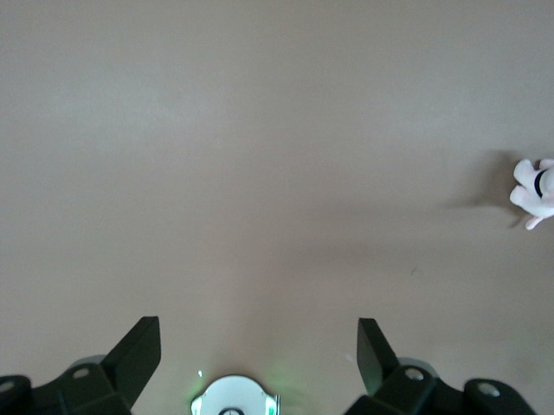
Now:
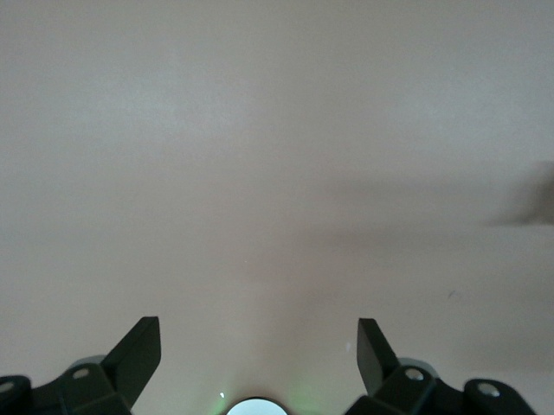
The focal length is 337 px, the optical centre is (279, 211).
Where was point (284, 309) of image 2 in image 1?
[260, 288]
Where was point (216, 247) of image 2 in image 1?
[196, 228]
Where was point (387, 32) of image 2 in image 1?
[352, 31]
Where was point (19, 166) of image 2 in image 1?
[1, 148]
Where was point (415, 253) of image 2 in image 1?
[381, 233]
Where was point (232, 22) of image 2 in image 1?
[212, 17]
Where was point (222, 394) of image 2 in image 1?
[200, 373]
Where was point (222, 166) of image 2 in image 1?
[202, 150]
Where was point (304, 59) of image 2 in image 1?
[278, 53]
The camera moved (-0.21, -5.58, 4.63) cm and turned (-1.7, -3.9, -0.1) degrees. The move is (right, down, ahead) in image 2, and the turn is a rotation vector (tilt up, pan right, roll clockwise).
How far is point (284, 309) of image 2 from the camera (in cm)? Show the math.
Match in image 1: (260, 288)
Lens distortion: small
With the camera's turn undone = (260, 288) rotated by (1.7, 3.9, 0.1) degrees = (283, 277)
Parallax in y = 277 - 309 = -32 px
Pixels from centre = 277 - 211 = 66 px
Depth = (focal length * move down - pixels from centre * move ahead) / parallax = (337 * (-5.58) - 66 * 4.63) / (-32) = (-1880.46 - 305.58) / (-32) = -2186.04 / (-32) = 68.3 cm
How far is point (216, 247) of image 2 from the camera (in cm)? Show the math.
Match in image 1: (196, 228)
Lens distortion: small
With the camera's turn undone = (196, 228) rotated by (1.7, 3.9, 0.1) degrees = (220, 218)
Parallax in y = 218 - 247 = -29 px
Pixels from centre = 218 - 211 = 7 px
Depth = (focal length * move down - pixels from centre * move ahead) / parallax = (337 * (-5.58) - 7 * 4.63) / (-29) = (-1880.46 - 32.41) / (-29) = -1912.87 / (-29) = 66.0 cm
